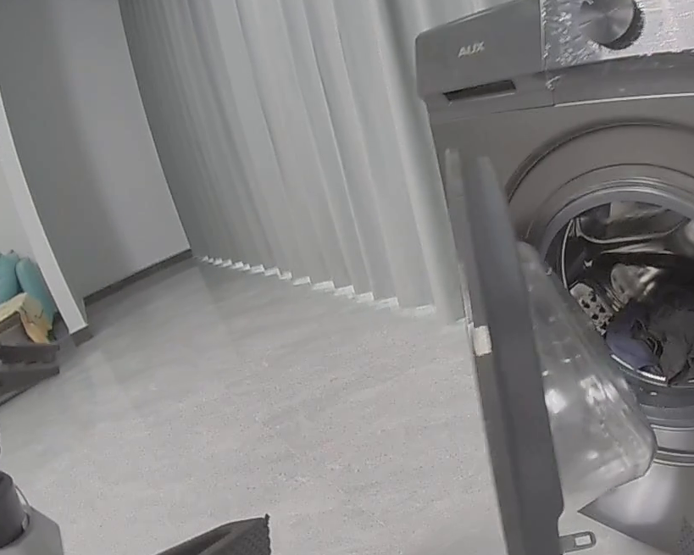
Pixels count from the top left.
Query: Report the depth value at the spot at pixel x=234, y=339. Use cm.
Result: ~205.1 cm.
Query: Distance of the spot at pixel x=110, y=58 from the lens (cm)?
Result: ~330.4 cm.
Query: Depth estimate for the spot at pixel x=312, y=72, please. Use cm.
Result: ~165.0 cm.
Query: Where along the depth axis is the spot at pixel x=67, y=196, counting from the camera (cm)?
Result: ~331.4 cm.
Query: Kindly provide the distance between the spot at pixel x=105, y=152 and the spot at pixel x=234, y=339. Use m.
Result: ~2.385 m.
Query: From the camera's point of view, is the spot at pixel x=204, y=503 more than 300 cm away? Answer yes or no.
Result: No.
